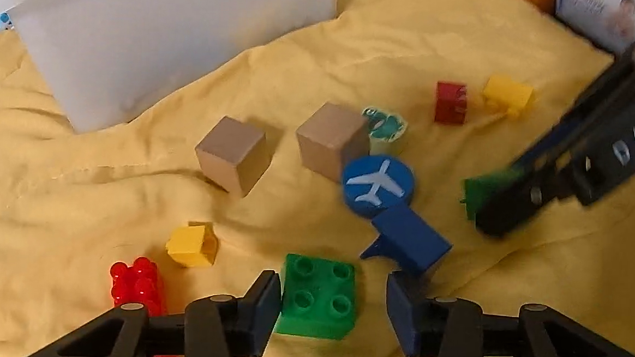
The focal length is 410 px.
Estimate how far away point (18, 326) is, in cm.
16.2
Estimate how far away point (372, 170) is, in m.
0.21
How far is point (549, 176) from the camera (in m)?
0.14
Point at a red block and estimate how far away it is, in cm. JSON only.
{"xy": [450, 101], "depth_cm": 23.9}
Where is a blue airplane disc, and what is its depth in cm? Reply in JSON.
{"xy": [376, 185], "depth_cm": 20.8}
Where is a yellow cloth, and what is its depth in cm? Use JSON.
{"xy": [496, 20], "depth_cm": 32.9}
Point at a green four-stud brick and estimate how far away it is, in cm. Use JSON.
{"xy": [319, 302], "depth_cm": 15.1}
